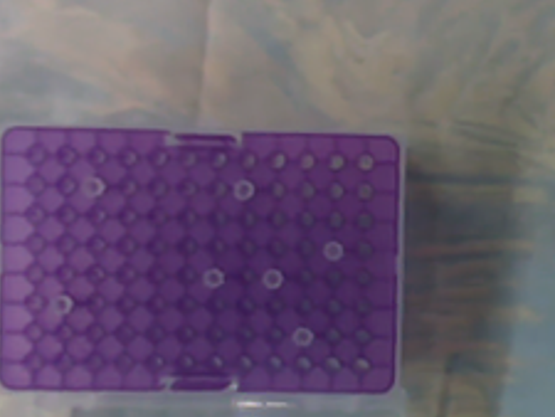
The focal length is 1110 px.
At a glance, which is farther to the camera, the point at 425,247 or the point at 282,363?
the point at 425,247

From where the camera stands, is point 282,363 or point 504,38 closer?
point 282,363

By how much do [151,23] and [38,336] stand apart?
113mm

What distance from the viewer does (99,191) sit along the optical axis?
0.35 m

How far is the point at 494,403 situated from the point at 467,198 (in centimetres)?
7.2

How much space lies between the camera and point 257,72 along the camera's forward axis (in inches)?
15.33

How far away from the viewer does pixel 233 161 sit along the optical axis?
1.136 ft

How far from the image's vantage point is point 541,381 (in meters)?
0.38

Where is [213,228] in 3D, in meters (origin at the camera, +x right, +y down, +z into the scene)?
(-0.019, 0.006, 0.346)

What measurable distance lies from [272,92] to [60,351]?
11.0 cm

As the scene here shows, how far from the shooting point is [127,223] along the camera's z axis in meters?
0.35

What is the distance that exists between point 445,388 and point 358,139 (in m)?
0.10

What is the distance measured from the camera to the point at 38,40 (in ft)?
1.31

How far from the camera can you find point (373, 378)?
1.114 ft

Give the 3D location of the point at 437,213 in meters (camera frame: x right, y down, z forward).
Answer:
(0.055, 0.002, 0.380)

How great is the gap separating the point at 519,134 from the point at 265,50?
0.09m

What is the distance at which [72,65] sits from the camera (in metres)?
0.40

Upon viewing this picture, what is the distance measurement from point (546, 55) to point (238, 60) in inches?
4.16

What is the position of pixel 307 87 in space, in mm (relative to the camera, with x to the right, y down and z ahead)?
(10, -41, 387)

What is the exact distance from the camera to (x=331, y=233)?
1.119 ft
